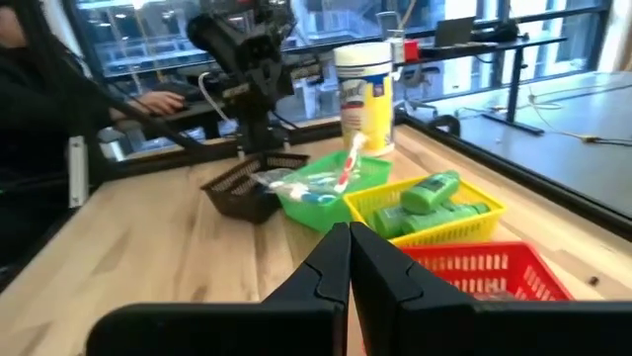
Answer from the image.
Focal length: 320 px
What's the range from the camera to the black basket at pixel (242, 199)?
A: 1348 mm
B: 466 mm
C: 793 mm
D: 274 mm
B: 466 mm
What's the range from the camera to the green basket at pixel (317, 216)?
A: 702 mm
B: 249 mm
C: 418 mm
C: 418 mm
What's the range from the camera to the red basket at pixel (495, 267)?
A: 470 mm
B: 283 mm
B: 283 mm
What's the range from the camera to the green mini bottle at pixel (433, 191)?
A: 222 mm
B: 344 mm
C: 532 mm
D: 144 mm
B: 344 mm
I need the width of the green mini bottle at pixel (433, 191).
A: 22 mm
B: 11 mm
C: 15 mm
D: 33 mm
D: 33 mm
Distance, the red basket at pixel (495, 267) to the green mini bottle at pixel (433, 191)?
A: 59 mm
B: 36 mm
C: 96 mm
C: 96 mm
